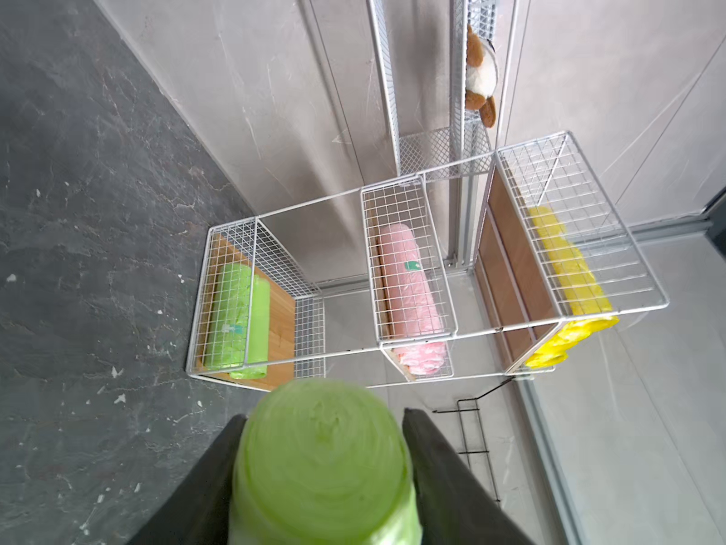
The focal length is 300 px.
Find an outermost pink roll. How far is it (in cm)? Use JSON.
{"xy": [415, 316], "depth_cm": 32.0}
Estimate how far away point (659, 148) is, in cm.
54.4
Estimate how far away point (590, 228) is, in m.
0.714
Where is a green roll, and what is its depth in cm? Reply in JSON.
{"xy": [321, 473], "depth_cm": 6.7}
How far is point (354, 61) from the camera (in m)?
0.424
